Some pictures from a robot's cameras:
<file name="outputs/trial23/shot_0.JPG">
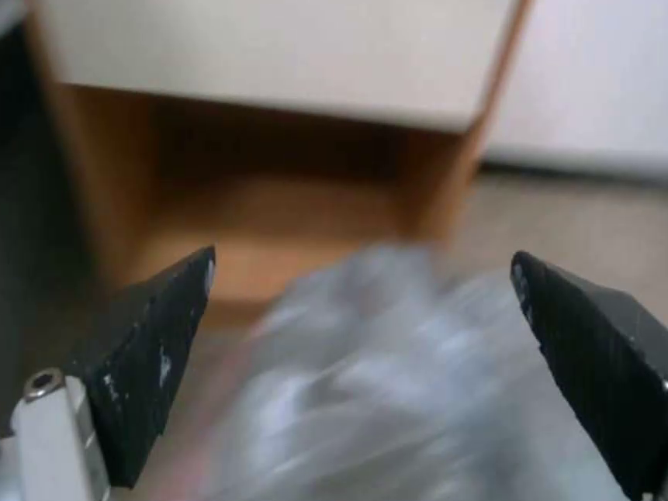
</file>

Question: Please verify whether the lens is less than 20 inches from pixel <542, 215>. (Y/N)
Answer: N

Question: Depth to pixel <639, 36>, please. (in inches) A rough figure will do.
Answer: approximately 26 inches

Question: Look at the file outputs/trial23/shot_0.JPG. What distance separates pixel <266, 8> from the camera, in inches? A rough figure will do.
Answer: approximately 11 inches

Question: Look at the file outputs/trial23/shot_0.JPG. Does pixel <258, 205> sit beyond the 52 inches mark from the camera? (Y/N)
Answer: N

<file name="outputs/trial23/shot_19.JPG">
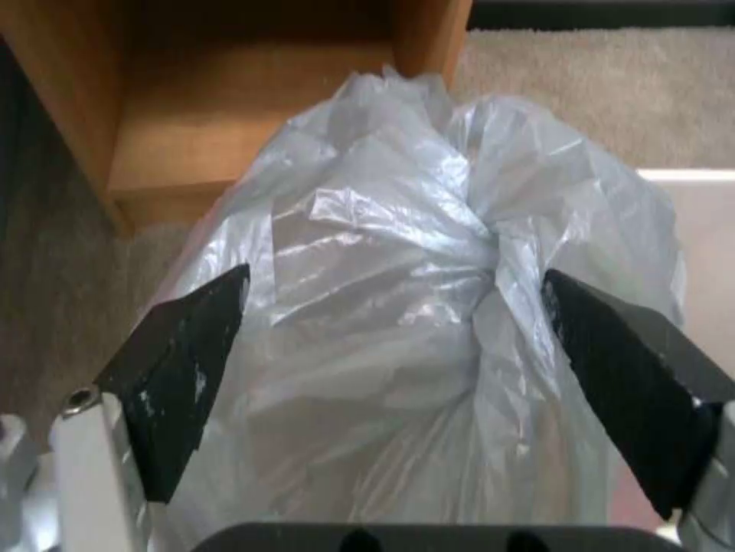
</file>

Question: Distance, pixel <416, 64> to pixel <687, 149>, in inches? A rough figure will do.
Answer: approximately 22 inches

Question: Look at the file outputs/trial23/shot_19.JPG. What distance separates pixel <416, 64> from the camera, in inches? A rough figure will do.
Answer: approximately 18 inches

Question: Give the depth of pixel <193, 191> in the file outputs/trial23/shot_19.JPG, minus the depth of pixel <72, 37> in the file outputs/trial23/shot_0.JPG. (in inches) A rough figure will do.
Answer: 6 inches

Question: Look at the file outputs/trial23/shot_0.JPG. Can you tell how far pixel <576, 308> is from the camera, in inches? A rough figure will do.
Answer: approximately 4 inches

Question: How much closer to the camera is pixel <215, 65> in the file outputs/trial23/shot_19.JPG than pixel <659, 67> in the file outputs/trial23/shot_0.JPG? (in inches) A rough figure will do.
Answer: 7 inches

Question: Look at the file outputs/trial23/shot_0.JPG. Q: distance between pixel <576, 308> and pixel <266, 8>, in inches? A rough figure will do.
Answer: approximately 10 inches

